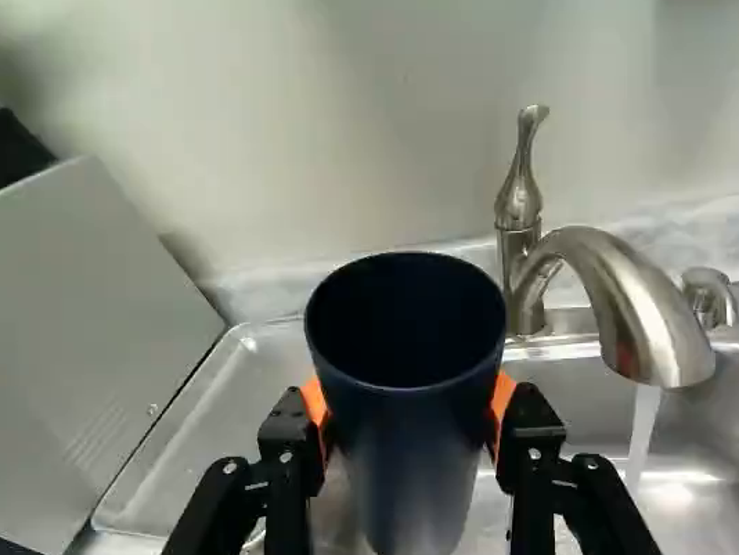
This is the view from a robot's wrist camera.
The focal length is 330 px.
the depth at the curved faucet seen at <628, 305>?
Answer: 6.5 in
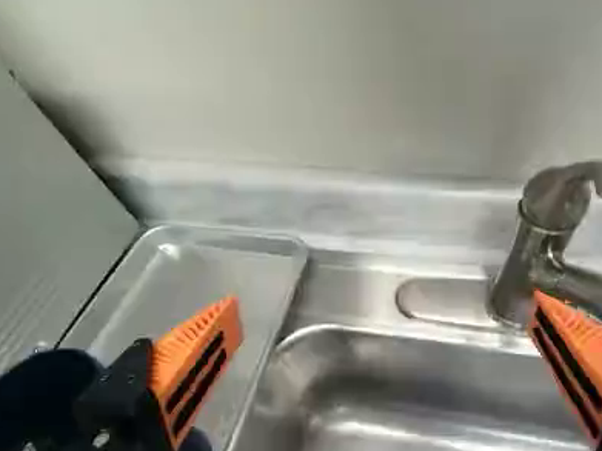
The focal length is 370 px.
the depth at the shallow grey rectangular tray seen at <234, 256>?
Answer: 20.5 in
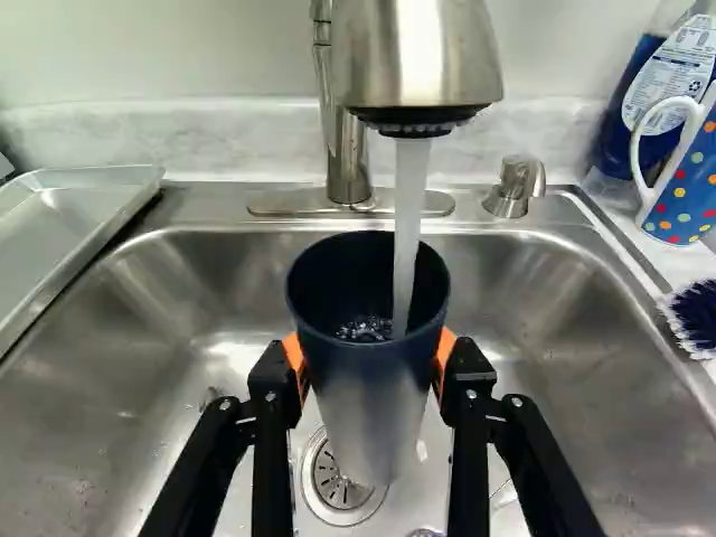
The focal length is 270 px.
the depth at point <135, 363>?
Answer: 12.6 in
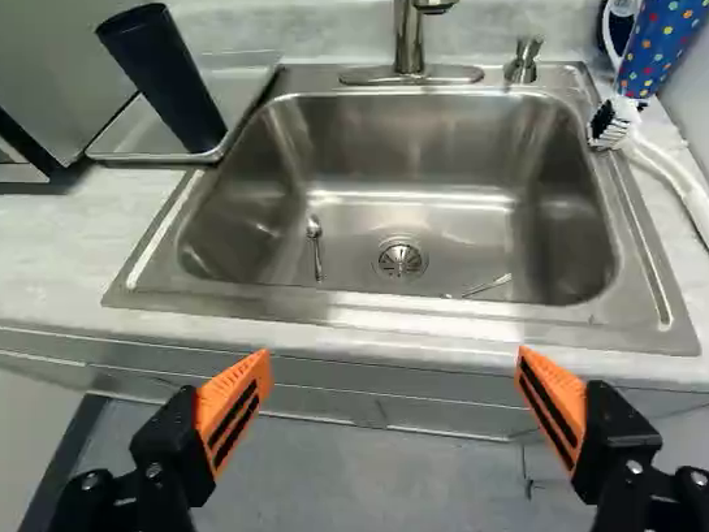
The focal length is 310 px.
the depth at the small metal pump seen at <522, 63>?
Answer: 20.1 in
